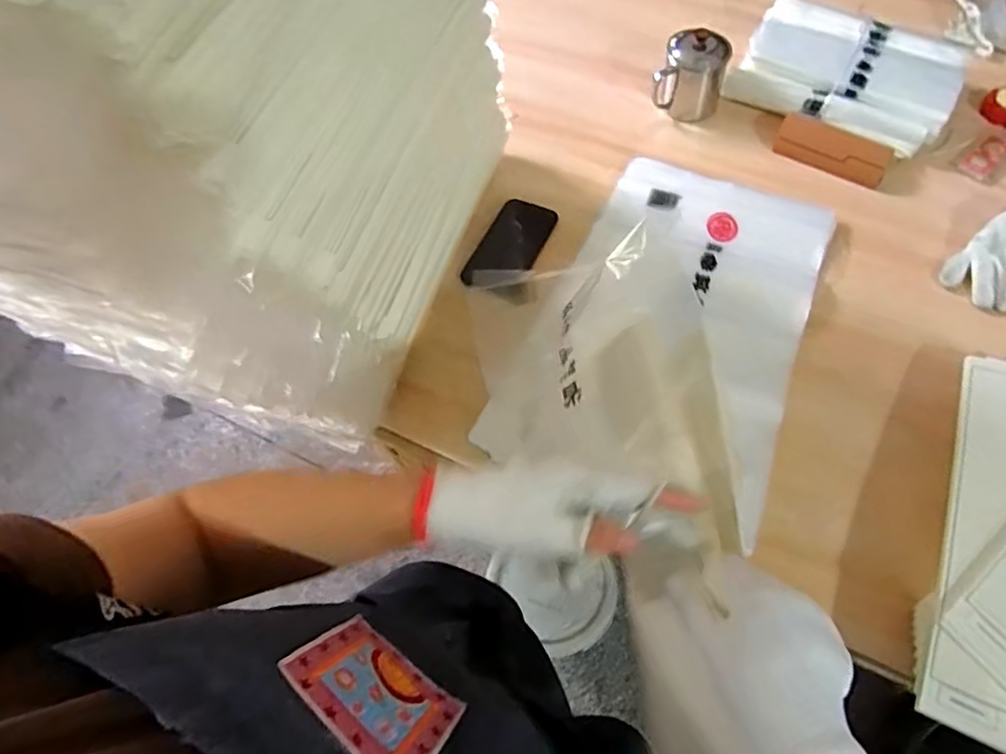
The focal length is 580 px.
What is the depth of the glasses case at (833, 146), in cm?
82.0
